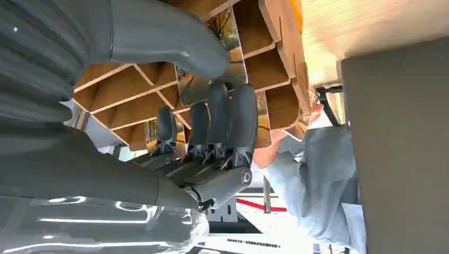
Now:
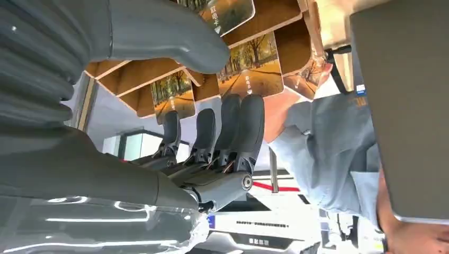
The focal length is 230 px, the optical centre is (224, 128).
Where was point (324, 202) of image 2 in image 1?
[315, 232]
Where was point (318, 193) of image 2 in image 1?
[308, 222]
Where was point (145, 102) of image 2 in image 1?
[137, 136]
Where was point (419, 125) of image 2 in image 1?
[401, 184]
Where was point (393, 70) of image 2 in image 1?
[379, 123]
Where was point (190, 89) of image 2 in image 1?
[182, 131]
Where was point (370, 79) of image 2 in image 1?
[357, 129]
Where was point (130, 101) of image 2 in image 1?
[123, 135]
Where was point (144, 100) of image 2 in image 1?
[136, 134]
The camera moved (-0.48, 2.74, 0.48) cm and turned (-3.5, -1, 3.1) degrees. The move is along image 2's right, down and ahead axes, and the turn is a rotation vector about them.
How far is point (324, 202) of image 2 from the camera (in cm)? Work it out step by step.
In image 1: (315, 232)
Lens distortion: small
Corrected for the turn = (315, 232) rotated by (3.5, 1, -3.1) degrees = (322, 211)
Shift in y = 211 - 202 = 9 px, too small to triangulate
Depth by eye ≈ 63.1 cm
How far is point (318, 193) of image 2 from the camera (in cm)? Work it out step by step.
In image 1: (308, 222)
Lens distortion: small
Corrected for the turn = (308, 222) rotated by (3.5, 1, -3.1) degrees = (315, 202)
Shift in y = 202 - 193 = 9 px, too small to triangulate
Depth by eye ≈ 62.2 cm
